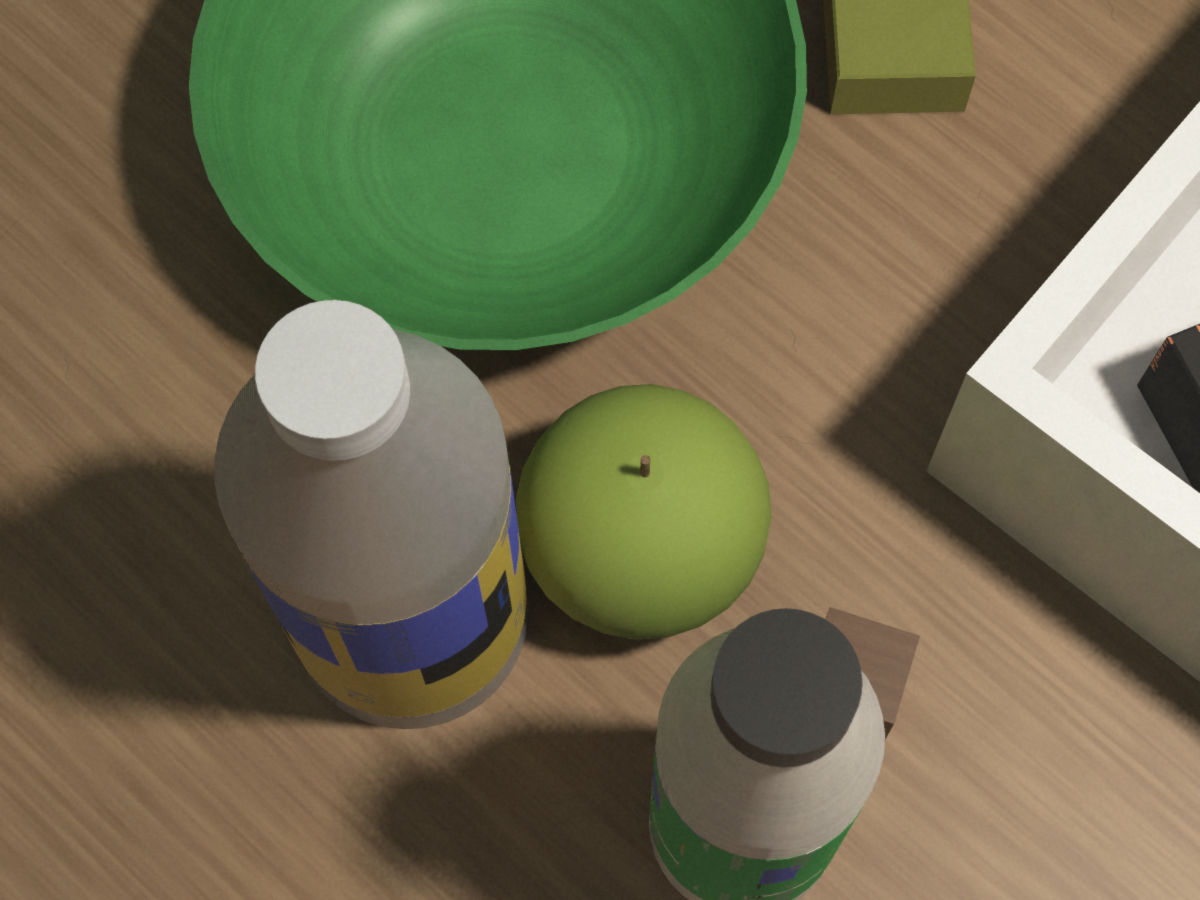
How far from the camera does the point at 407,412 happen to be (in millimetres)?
448

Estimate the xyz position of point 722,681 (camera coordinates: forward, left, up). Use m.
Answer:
(0.429, -0.025, -0.046)

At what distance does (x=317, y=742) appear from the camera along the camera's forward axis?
0.589 m

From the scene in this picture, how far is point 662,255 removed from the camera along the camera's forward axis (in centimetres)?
61.7

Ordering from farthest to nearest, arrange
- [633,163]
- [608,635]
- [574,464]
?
[633,163] > [608,635] > [574,464]

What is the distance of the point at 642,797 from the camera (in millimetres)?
583

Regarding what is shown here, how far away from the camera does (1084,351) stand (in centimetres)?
62.4

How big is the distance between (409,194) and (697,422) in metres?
0.136

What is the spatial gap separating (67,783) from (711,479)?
0.645 feet

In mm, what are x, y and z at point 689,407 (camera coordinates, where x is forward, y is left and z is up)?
(563, -24, 11)

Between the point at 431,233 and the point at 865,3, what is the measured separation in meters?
0.147

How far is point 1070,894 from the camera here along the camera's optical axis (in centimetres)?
57.3

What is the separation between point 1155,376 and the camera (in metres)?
0.604

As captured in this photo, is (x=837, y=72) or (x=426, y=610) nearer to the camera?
(x=426, y=610)

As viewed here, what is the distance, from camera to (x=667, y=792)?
1.582 feet

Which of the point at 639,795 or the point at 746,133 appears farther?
the point at 746,133

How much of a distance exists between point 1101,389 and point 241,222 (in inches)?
9.85
